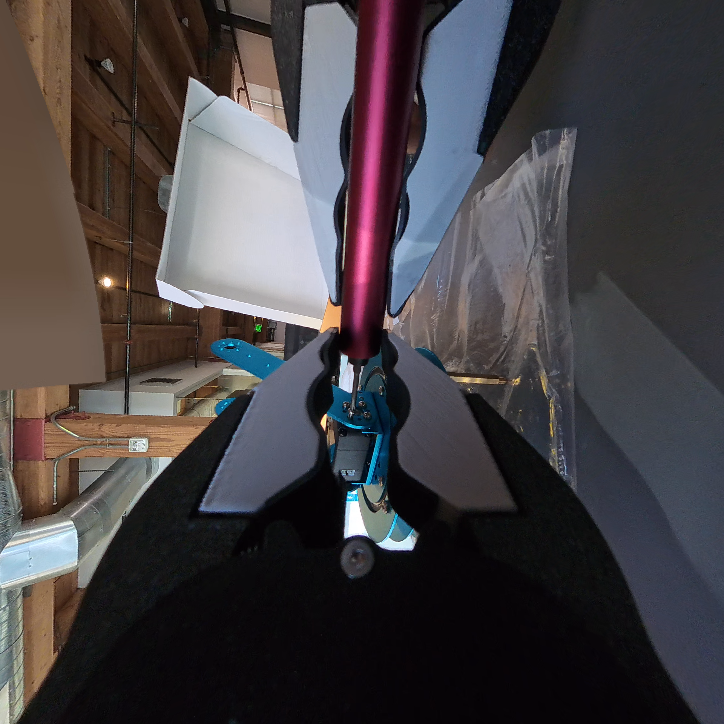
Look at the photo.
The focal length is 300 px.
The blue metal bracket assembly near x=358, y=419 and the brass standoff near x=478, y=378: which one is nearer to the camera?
The blue metal bracket assembly.
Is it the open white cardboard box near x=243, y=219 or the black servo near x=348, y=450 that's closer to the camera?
The black servo.
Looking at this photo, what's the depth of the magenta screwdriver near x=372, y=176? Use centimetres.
~10.4 centimetres.
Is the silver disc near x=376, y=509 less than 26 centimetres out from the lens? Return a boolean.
True
